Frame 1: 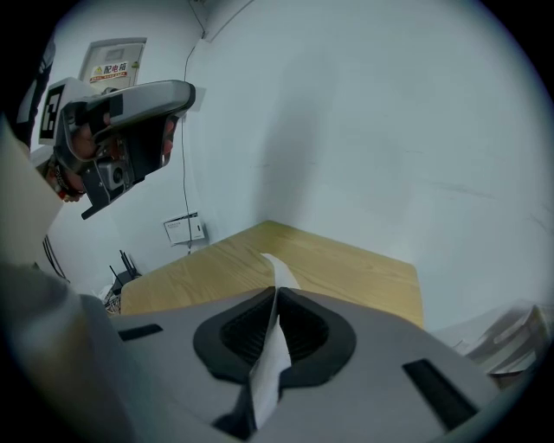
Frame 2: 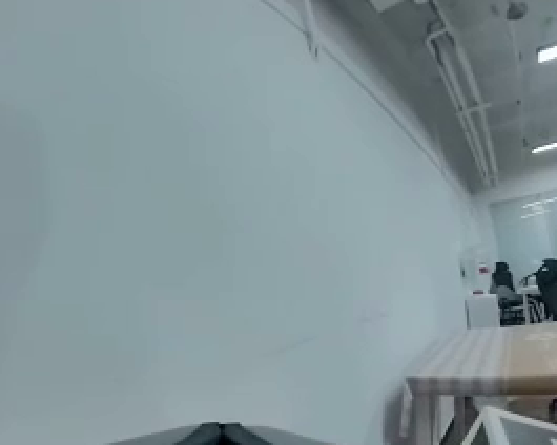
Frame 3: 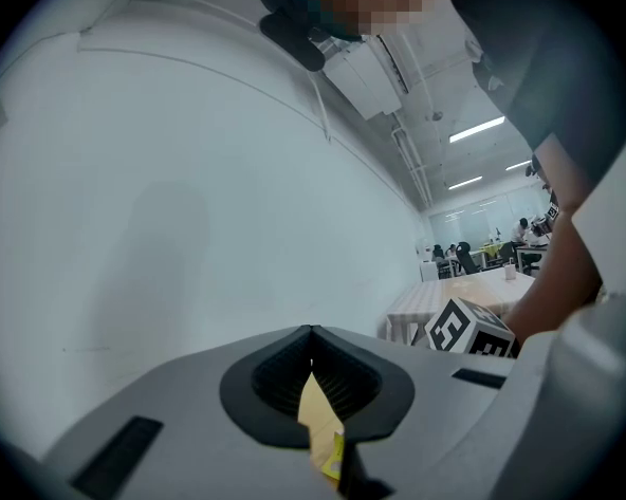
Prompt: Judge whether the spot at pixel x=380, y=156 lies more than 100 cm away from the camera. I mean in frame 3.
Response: Yes

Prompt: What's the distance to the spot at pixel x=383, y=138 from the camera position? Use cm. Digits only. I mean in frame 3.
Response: 264.2

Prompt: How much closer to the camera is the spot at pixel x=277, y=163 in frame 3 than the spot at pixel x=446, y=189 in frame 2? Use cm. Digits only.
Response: 265.3

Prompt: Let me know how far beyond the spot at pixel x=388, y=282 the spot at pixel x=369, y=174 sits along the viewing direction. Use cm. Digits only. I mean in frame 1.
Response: 6.3

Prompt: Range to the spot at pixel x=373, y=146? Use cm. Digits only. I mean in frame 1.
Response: 28.6

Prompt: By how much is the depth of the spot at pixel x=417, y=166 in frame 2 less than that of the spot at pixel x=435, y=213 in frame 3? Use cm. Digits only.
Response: 324.6

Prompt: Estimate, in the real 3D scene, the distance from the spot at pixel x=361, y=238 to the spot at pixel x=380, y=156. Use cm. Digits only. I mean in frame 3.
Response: 250.5

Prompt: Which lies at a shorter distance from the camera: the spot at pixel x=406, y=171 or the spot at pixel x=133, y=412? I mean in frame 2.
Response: spot at pixel x=133, y=412

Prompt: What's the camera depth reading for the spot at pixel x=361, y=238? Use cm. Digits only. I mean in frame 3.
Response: 107.9

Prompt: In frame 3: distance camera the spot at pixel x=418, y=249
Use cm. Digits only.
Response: 279.7

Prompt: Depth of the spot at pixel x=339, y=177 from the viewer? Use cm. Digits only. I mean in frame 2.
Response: 117.4

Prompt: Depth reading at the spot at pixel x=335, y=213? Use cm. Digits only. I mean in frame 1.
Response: 42.5

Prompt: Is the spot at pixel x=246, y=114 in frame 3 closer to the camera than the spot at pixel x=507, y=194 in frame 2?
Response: Yes

